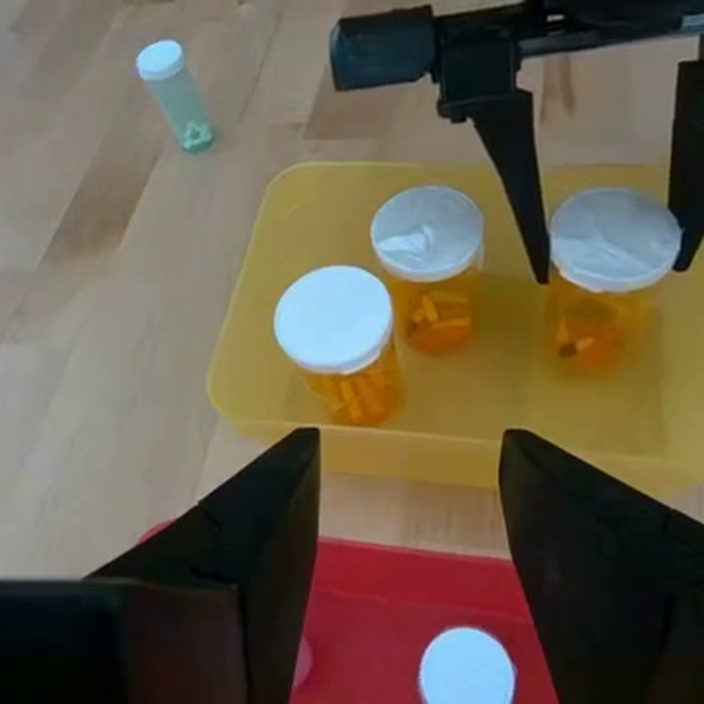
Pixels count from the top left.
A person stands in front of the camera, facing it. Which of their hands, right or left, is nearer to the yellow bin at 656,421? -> Left.
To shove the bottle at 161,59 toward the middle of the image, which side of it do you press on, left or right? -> Left.
